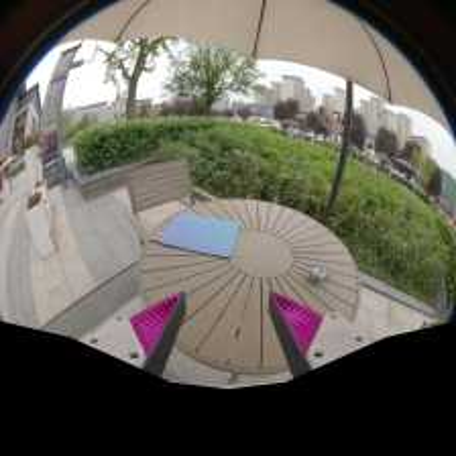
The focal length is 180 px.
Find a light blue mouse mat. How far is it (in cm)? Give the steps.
Position in the image: (202, 237)
Opposite edges: (170, 228), (234, 241)
Apparent span = √((234 - 170)² + (241 - 228)²) = 65 px
Real span ≈ 25.0 cm
Distance from the camera = focal length × real span / apparent span = 180 × 25.0 / 65 = 69.2 cm
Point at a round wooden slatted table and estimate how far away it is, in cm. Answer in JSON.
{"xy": [241, 286], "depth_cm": 48.0}
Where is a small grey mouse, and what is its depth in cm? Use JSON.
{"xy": [318, 273], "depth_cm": 50.2}
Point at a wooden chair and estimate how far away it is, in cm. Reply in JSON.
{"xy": [159, 188], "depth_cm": 113.2}
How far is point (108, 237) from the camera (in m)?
1.69
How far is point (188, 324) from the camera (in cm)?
36.8
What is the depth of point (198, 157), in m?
2.55
